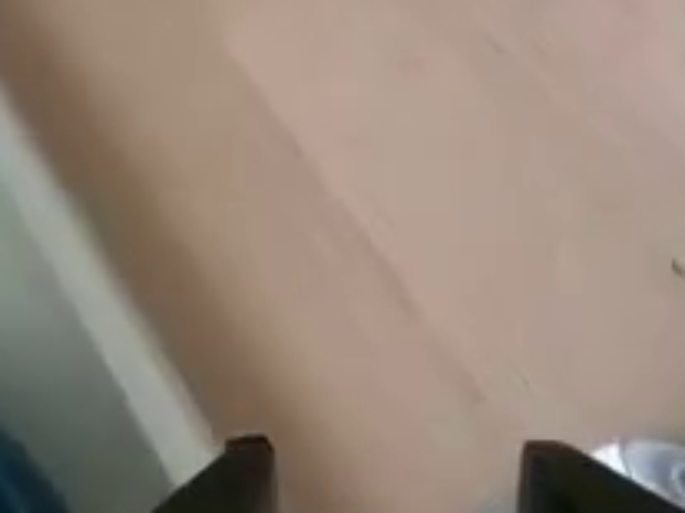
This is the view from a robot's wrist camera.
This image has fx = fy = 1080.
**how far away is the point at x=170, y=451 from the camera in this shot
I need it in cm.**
Looks like 18.1 cm.

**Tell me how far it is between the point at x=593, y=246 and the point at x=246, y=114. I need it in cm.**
Roughly 7.3 cm.

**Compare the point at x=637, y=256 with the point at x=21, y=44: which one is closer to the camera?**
The point at x=637, y=256 is closest.

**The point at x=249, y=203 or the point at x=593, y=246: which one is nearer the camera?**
The point at x=593, y=246.

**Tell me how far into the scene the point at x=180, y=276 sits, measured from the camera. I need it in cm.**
Approximately 21.0 cm.

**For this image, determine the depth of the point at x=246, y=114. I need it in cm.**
I'd say 20.4 cm.

